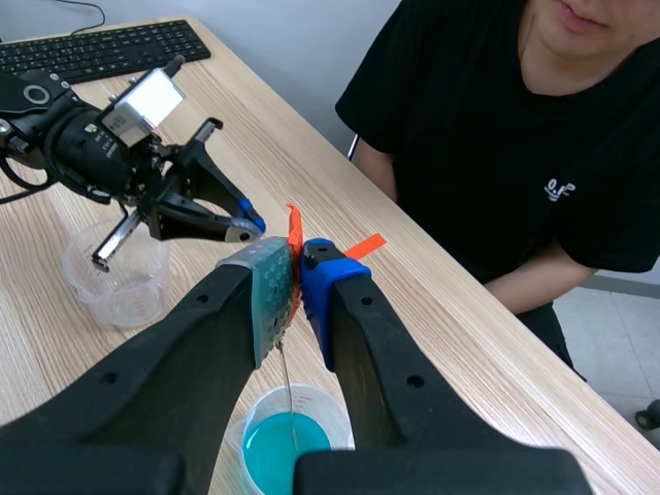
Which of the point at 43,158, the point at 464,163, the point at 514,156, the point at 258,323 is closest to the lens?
the point at 258,323

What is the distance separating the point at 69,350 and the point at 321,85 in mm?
760

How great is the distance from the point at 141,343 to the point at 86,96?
71.2 cm

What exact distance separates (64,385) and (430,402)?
442mm

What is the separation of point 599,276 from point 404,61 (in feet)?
4.19

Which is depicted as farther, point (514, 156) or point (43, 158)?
point (514, 156)

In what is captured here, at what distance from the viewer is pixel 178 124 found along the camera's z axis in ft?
2.07

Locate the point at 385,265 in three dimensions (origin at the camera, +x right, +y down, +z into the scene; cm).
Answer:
(6.5, 2.7, 54.1)

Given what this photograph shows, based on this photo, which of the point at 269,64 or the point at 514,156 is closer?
the point at 514,156

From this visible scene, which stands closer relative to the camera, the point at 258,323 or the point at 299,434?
the point at 258,323

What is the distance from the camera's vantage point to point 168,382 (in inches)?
2.71

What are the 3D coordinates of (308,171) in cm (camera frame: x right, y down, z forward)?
(-4.2, -11.3, 62.0)

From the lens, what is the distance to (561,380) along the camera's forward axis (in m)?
0.49

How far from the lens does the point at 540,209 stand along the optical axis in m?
0.59

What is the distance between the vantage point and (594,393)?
48.3 cm

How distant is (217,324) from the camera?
83 mm

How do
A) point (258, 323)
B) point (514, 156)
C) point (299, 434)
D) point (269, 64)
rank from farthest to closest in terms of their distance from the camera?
1. point (269, 64)
2. point (514, 156)
3. point (299, 434)
4. point (258, 323)

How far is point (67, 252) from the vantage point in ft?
1.24

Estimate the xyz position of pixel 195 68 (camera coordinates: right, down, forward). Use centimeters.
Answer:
(-25.6, -32.0, 72.6)

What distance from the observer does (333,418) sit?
0.36 meters

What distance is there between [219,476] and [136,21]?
81.9cm

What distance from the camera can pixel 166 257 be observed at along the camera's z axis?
0.40 meters

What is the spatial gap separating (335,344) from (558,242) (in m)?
0.65
